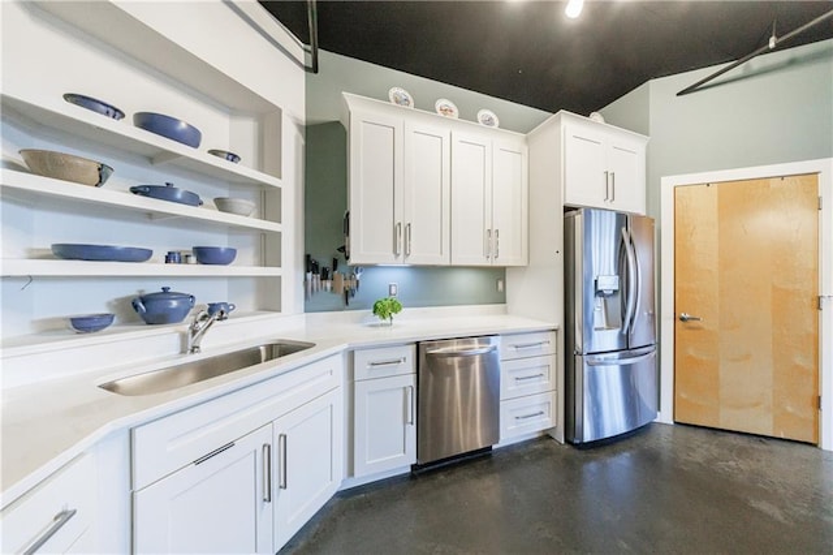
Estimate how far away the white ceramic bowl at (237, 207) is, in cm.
178.2
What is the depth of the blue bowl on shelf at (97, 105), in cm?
126.4
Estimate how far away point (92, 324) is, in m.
1.298
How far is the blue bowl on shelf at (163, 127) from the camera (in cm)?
148.0
